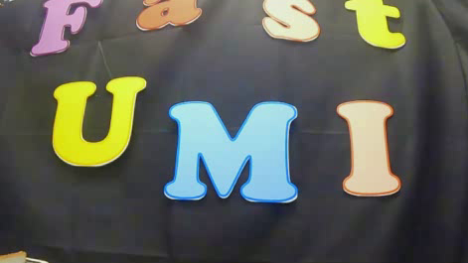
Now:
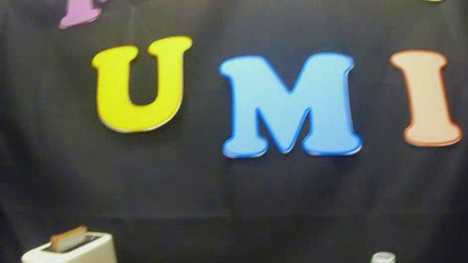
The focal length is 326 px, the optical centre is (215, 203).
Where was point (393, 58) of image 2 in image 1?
[340, 107]
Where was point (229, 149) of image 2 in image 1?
[169, 191]
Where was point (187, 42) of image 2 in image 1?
[142, 83]
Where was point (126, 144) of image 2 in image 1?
[75, 177]
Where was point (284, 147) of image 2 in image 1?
[222, 192]
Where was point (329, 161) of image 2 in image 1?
[265, 208]
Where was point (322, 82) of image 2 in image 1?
[265, 131]
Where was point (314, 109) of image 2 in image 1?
[254, 157]
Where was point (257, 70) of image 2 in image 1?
[204, 116]
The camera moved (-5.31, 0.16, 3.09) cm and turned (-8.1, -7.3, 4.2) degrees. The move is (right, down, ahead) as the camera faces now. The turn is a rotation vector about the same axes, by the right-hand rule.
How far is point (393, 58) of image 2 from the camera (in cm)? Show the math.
In image 1: (340, 107)
Lens distortion: too large to triangulate
Depth ≈ 64.5 cm
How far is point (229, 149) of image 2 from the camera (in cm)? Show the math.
In image 1: (169, 191)
Lens distortion: too large to triangulate
Depth ≈ 77.8 cm
